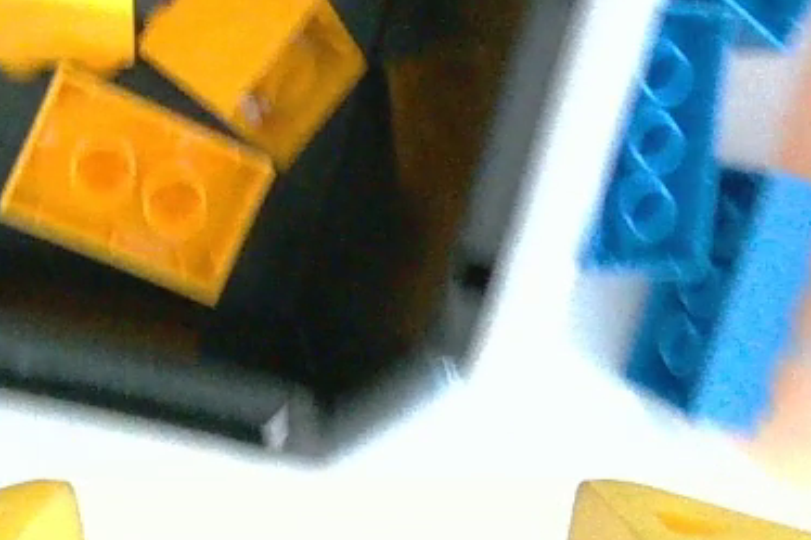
If the blue lego @ (714, 330) were pushed straight toward the yellow lego @ (252, 37), which way would it move from the camera's view, left or right?
Options: left | right
Answer:
left
If the camera were pointing due south, would the yellow lego @ (252, 37) be east or west of the blue lego @ (714, 330)?
Options: west | east
Answer:
east
